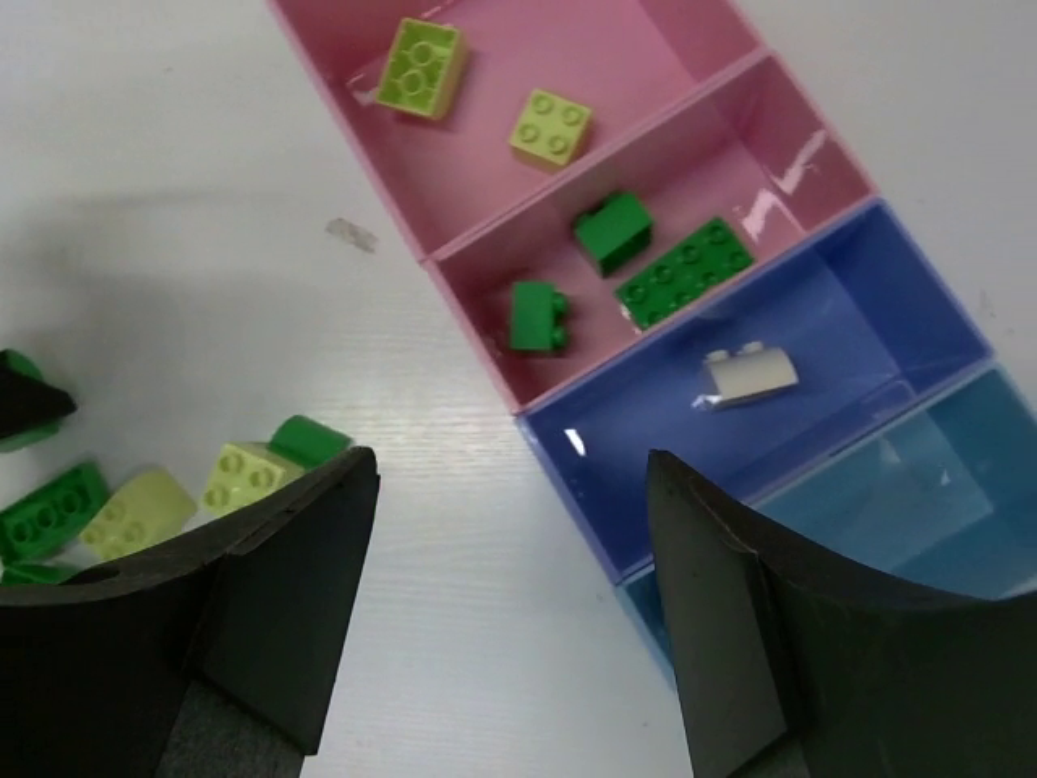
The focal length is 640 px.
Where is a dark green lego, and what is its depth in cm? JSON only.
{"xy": [710, 255], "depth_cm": 30.5}
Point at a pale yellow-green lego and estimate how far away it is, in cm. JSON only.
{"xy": [149, 511], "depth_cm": 32.4}
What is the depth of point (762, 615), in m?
0.07
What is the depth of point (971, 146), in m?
0.31
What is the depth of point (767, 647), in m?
0.07
